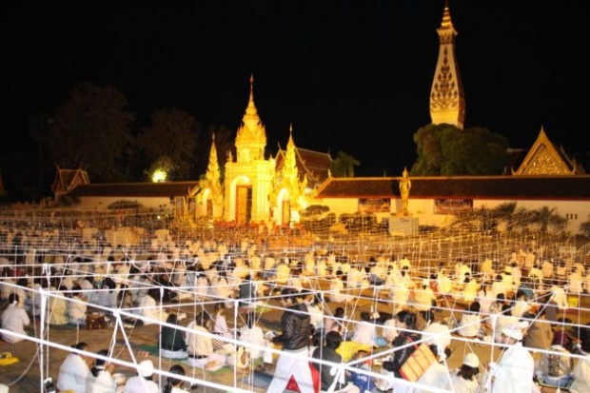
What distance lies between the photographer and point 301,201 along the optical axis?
115ft

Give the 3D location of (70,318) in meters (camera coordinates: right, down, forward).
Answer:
(-4.88, 2.65, 11.81)

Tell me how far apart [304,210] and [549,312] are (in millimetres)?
25447

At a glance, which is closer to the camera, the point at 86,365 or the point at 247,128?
the point at 86,365

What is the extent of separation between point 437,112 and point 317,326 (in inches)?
1798

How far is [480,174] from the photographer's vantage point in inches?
1443

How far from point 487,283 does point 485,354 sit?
198 inches

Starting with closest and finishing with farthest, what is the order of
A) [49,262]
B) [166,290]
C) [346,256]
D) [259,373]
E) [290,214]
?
[259,373]
[166,290]
[49,262]
[346,256]
[290,214]

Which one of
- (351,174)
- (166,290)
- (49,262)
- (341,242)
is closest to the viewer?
(166,290)

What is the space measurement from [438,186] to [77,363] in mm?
29238

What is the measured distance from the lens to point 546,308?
1043 centimetres

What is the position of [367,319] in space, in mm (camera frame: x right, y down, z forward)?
(1421, 2397, 10594)

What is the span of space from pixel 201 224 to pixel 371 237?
1210 centimetres

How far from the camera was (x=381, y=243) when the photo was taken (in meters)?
24.5

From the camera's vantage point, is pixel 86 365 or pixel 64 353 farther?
pixel 64 353

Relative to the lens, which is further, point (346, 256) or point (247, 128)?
point (247, 128)

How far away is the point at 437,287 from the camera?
13.5m

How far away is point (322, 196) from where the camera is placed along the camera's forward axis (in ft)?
121

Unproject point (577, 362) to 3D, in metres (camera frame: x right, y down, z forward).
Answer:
(4.33, 2.54, 8.33)

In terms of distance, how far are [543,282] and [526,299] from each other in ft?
16.2

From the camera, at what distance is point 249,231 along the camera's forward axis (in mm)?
28094

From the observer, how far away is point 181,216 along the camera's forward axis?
37844 millimetres

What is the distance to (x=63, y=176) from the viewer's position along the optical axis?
4934 cm
